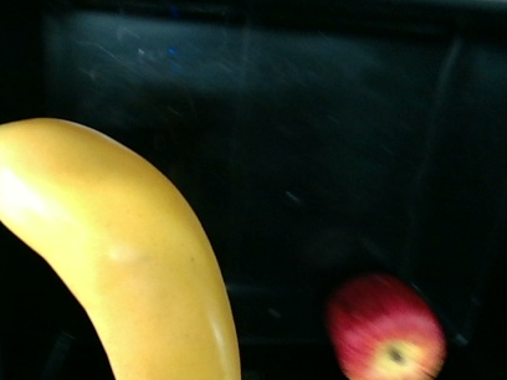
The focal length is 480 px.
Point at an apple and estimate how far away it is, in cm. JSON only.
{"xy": [385, 332], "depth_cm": 29.6}
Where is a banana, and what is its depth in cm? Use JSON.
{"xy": [109, 222], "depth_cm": 12.0}
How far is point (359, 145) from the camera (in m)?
0.305
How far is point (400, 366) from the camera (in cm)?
29.9
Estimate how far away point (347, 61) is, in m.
0.284
